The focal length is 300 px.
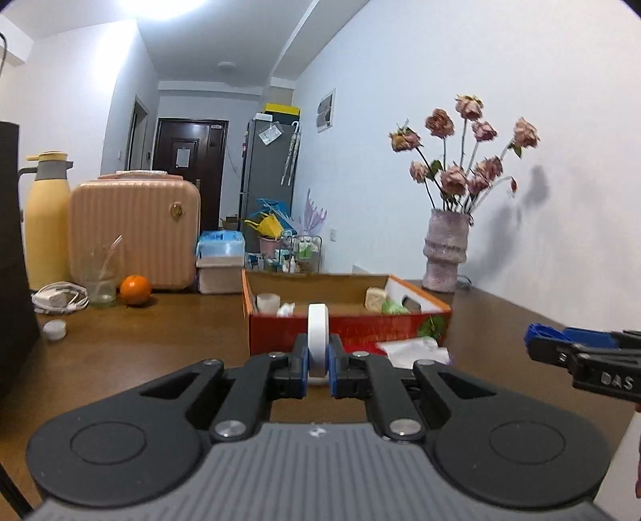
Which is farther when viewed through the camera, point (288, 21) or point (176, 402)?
point (288, 21)

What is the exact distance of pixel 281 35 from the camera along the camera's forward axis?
93.49 inches

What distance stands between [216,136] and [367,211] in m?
3.620

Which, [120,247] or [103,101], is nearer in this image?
[120,247]

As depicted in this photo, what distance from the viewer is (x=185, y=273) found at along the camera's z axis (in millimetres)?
573

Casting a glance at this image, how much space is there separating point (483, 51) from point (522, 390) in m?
1.125

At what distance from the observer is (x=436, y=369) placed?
0.088m

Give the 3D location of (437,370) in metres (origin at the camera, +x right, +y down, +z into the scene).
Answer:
(0.038, 0.033, 0.087)

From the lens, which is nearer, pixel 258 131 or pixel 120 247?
pixel 120 247

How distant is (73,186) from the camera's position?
190.6 centimetres

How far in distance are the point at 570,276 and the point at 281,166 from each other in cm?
290.8

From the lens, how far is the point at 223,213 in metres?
4.575

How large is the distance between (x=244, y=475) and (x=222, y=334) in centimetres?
42.6

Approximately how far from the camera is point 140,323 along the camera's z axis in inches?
16.65

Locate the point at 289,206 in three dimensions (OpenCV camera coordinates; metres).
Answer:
(-0.323, -0.660, 3.188)

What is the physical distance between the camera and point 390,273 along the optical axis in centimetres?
145.5

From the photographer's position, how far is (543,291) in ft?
2.213
